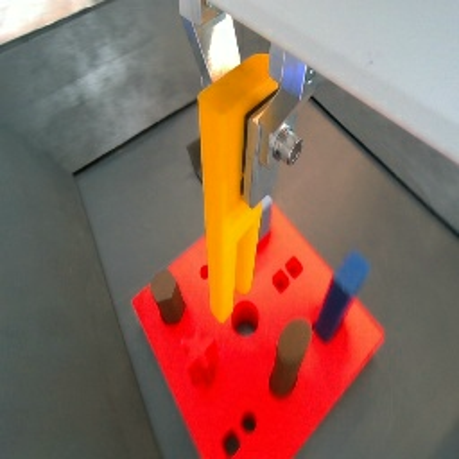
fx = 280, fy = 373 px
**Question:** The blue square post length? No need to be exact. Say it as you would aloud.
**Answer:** Ten centimetres

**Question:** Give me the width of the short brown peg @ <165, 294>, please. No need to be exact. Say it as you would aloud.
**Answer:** Three centimetres

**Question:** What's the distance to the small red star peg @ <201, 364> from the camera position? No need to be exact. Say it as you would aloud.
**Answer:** Twenty-nine centimetres

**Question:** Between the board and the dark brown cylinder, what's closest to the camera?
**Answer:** The dark brown cylinder

